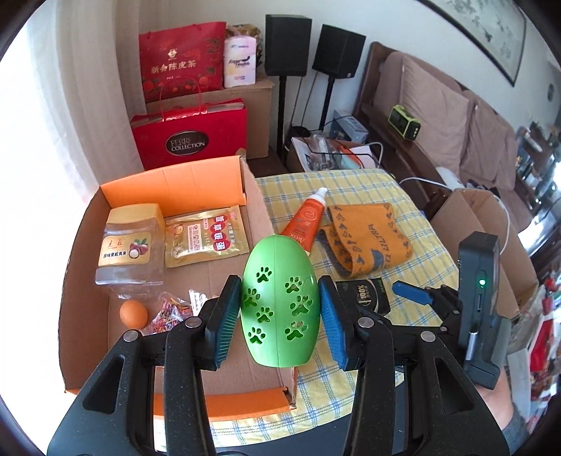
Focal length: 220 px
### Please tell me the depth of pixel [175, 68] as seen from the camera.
14.8 in

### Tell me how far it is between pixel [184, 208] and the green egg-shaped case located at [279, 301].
10.5 in

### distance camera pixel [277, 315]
4.0 in

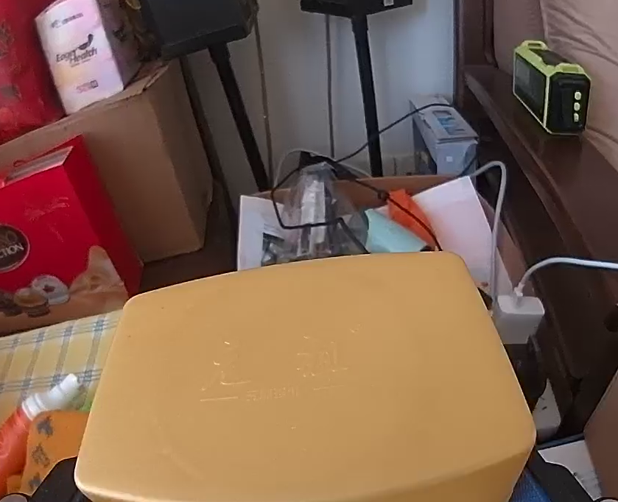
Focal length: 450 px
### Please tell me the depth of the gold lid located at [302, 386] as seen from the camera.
3.2 in

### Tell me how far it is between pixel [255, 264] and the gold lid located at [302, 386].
18.4 in

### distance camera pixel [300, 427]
3.0 in

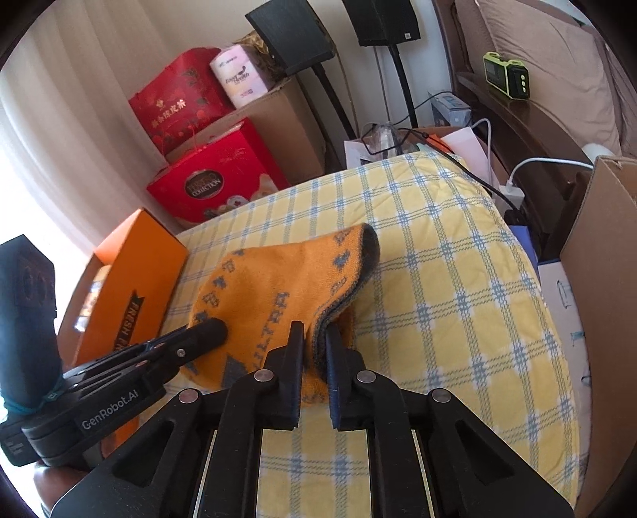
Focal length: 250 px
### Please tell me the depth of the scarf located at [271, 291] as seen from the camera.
6.5 in

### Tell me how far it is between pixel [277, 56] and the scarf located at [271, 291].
23.2 in

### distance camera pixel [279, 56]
17.0 in

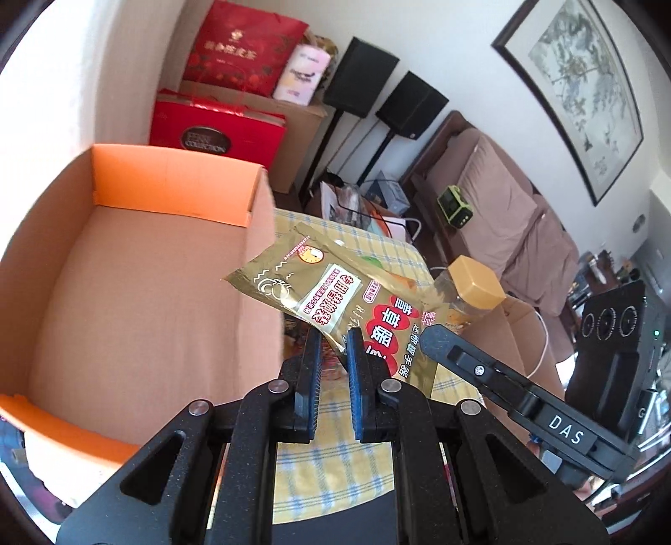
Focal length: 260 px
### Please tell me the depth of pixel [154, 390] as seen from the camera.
6.4 in

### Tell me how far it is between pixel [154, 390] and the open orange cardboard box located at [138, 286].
4.3 in

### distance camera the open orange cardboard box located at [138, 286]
8.2 in

